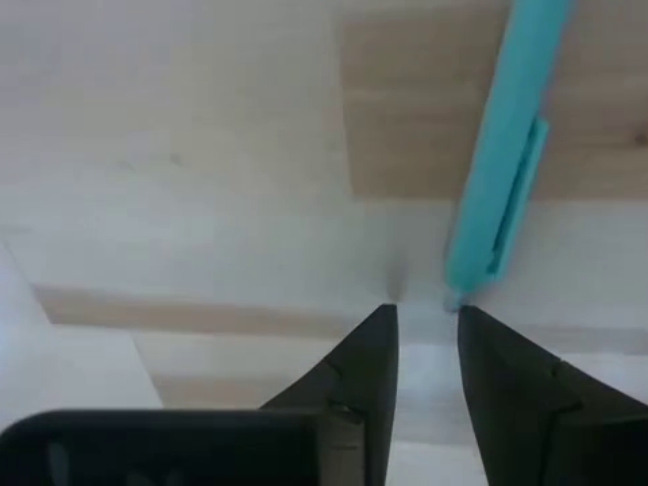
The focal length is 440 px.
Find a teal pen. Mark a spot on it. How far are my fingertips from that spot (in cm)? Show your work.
Where the fingertips would meet: pixel (430, 320), depth ~ 10.9 cm
Teal pen: pixel (501, 150), depth ~ 8.6 cm
Ahead = object depth - fingertip depth = 8.6 - 10.9 = -2.3 cm
Right of the fingertips ~ 1.2 cm
Down from the fingertips ~ -3.7 cm
Total distance = sqrt(ahead**2 + right**2 + down**2) = sqrt((-2.3)**2 + 1.2**2 + (-3.7)**2) = 4.5 cm
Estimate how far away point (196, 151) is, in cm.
9.9
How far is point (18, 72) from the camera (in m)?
0.094
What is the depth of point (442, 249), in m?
0.105
